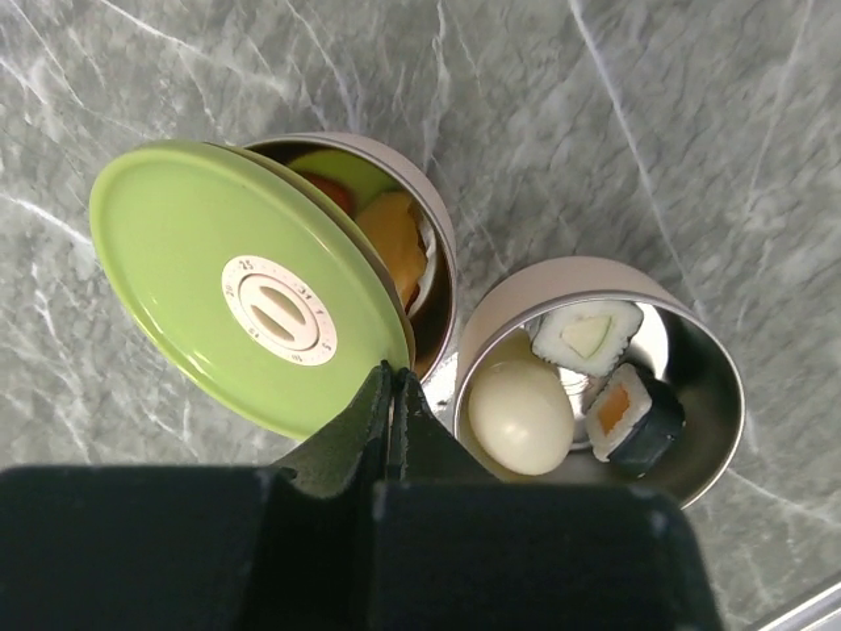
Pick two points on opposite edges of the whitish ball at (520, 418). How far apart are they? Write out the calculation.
Physical span ≈ 4.8 cm
Endpoints: (469, 418), (573, 418)
Apparent span = 573 − 469 = 104 px
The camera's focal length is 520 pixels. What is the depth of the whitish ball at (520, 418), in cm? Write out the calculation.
Distance = focal length × physical span ÷ apparent span = 520 × 4.8 ÷ 104 = 24.0 cm
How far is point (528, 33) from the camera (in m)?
0.21
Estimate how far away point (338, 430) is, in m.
0.10
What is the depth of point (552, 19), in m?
0.21
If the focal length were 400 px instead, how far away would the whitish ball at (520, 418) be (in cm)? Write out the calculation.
Distance = focal length × physical span ÷ apparent span = 400 × 4.8 ÷ 104 = 18.5 cm
